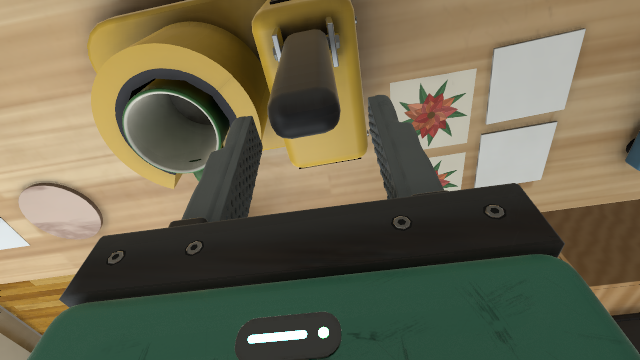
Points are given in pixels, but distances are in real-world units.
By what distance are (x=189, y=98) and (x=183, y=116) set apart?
0.114 m

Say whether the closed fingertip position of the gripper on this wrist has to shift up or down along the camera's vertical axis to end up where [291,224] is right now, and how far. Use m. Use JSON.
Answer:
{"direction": "down", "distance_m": 0.040}

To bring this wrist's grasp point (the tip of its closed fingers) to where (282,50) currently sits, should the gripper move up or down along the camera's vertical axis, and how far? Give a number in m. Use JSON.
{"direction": "up", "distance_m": 0.051}

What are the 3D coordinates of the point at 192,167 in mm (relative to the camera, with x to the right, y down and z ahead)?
(-117, -11, 288)

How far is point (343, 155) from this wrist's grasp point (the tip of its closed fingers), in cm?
12.2

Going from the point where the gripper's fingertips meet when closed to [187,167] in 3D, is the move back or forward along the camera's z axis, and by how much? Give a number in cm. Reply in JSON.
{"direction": "forward", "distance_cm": 12.7}

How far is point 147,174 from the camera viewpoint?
30.0 centimetres

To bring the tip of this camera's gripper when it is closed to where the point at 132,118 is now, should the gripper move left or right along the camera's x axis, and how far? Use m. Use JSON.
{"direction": "left", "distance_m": 0.154}

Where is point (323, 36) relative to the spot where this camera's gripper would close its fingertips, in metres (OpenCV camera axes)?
(0.006, -0.062, 0.038)

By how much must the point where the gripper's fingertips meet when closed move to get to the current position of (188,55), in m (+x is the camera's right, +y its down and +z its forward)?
(-0.095, -0.064, 0.074)

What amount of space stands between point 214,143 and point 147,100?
0.068m

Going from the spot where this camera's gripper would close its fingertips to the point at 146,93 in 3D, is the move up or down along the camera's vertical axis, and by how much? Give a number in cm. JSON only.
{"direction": "up", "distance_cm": 3.7}

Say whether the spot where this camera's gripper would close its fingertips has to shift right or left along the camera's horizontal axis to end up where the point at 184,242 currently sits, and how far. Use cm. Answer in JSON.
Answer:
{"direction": "left", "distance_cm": 3.0}

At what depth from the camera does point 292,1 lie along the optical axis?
0.227 metres

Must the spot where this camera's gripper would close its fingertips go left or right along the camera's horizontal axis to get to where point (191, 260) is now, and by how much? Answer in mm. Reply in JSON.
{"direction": "left", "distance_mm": 27}

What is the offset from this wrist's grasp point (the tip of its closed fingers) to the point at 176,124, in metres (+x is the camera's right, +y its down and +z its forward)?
(-0.148, -0.029, 0.169)

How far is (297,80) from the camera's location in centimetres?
13.3

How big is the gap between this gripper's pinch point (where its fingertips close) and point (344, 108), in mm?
99

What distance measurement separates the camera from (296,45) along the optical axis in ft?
0.597

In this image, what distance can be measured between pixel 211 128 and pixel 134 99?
10.6cm
